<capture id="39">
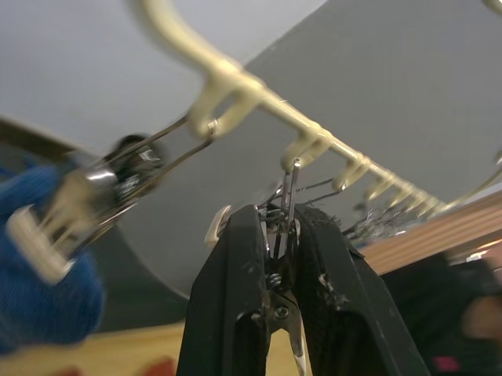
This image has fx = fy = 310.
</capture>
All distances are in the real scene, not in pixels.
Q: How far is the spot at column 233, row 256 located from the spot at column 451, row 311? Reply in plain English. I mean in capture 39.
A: They're about 93.8 cm apart.
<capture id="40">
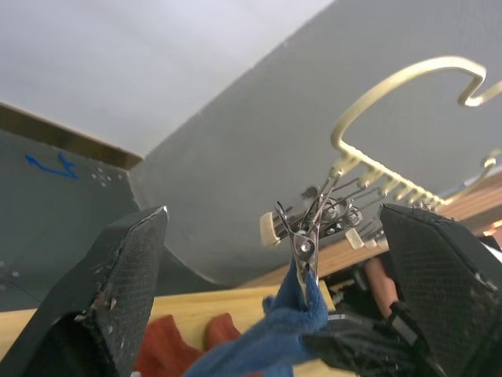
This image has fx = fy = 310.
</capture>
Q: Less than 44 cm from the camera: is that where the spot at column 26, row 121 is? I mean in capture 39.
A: no
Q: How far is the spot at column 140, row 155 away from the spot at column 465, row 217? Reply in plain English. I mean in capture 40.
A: Just about 108.4 cm.
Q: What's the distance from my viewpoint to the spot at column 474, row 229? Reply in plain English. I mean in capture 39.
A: Estimated at 40.6 cm.
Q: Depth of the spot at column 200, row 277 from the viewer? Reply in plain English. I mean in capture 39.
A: Roughly 6.9 cm from the viewpoint.
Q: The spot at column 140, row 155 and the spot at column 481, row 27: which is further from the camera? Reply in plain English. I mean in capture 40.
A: The more distant is the spot at column 140, row 155.
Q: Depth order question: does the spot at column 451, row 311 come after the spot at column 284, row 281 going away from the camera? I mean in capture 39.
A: yes
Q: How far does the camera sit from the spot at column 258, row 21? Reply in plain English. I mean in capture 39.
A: It's roughly 82.4 cm from the lens.
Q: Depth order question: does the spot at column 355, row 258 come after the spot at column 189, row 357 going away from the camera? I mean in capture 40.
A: yes
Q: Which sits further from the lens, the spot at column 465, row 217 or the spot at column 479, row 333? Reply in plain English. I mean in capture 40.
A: The spot at column 465, row 217, I'd say.
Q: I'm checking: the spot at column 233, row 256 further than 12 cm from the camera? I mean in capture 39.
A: no
